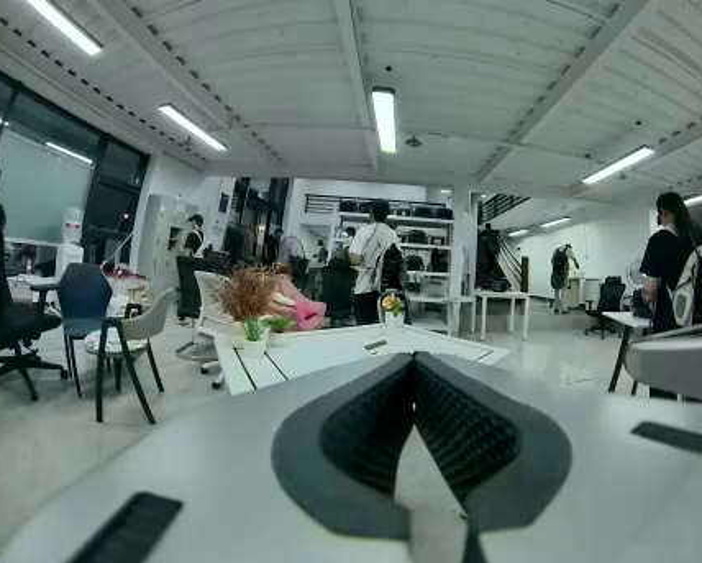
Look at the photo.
Identify whichever of the spot at pixel column 263, row 99 and the spot at pixel column 499, row 179 lies farther from the camera.
Answer: The spot at pixel column 499, row 179 is the farther one.
Estimate the distance between the camera and the spot at pixel column 366, row 86. A rough figure will do.
Answer: It's about 1.9 meters away.
Compare the depth of the spot at pixel column 596, row 353 and the spot at pixel column 309, row 13. Which is farther?
Answer: The spot at pixel column 596, row 353, it's more distant.
Find the distance between the spot at pixel column 302, row 12 and the camera. A rough figure will do.
Answer: About 1.2 meters.
How far away from the viewer does the spot at pixel column 389, row 32 sit? A rough figure will do.
Answer: Its depth is about 1.3 meters.
Estimate how far the spot at pixel column 302, row 12 lies from the spot at pixel column 596, row 353 in the physical scene. A rough figure will do.
Answer: It's about 5.1 meters.
